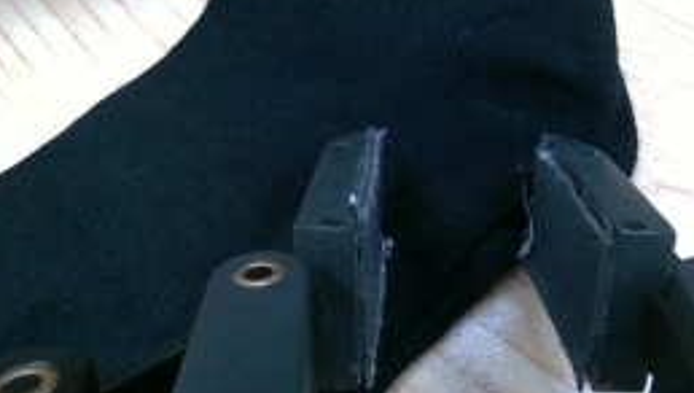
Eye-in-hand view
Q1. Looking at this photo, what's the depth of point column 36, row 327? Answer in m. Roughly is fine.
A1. 0.10

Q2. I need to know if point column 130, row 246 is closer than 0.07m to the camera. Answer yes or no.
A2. No.

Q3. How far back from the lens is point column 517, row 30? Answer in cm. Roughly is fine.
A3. 11

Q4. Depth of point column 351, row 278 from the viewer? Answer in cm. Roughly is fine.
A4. 7

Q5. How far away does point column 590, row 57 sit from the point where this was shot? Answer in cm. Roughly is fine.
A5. 11

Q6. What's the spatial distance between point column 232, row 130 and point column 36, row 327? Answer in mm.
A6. 45

